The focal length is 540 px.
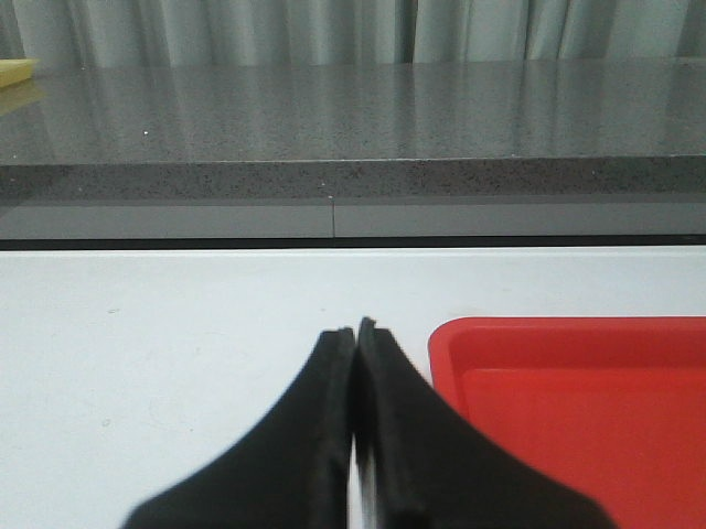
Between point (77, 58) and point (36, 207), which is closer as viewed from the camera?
point (36, 207)

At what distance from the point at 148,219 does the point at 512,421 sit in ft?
1.356

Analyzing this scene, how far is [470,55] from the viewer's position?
1.122 metres

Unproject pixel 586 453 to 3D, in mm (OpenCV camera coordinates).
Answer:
(136, 125, 319)

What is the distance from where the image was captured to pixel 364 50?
44.93 inches

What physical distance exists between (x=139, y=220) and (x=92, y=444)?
0.933 ft

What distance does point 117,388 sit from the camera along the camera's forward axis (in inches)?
15.11

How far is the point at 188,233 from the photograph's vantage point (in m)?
0.580

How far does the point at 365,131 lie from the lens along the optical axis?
618 millimetres

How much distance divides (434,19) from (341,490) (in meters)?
1.124

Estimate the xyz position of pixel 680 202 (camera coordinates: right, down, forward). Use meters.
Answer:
(0.321, -0.037, 0.537)

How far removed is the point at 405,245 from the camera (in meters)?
0.576

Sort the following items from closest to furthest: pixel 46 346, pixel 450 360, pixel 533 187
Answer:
pixel 450 360 < pixel 46 346 < pixel 533 187

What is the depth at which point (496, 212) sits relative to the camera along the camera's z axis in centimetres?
55.5

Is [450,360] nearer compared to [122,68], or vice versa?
[450,360]

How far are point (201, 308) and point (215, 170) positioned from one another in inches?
5.60

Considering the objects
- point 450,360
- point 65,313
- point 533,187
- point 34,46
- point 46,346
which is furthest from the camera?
point 34,46

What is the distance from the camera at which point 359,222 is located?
56.8cm

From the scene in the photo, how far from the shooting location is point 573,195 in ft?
1.739

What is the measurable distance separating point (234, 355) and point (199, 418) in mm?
64

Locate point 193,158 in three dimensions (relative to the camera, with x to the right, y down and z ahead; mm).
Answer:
(-161, -82, 545)

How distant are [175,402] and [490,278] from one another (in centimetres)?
29.4

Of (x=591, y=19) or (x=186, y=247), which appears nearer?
(x=186, y=247)
